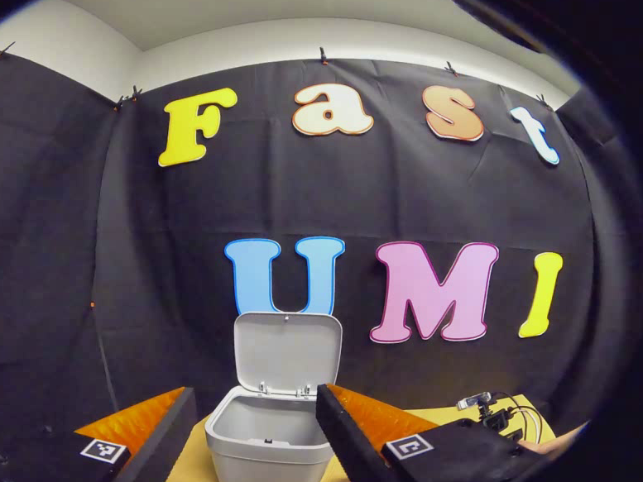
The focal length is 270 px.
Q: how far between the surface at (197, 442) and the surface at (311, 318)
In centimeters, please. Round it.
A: around 55 centimetres
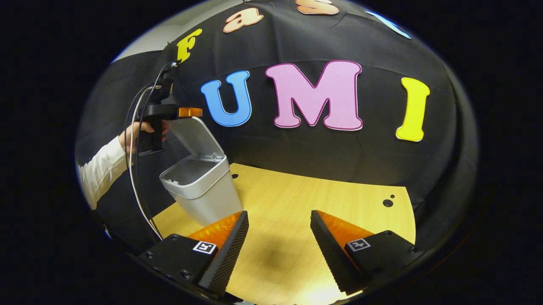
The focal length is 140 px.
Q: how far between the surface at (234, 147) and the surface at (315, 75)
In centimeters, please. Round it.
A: around 63 centimetres
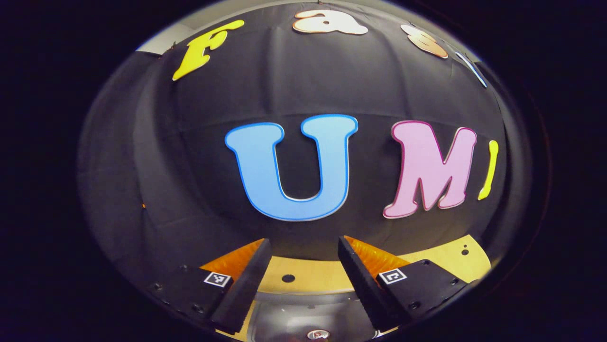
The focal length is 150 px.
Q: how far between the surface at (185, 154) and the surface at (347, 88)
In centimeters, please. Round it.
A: around 56 centimetres
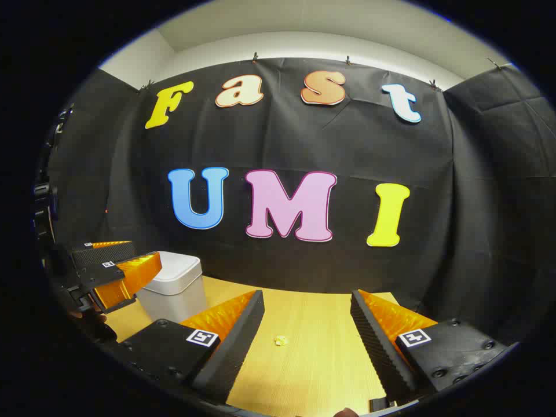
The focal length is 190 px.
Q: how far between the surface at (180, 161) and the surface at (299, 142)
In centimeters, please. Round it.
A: around 57 centimetres
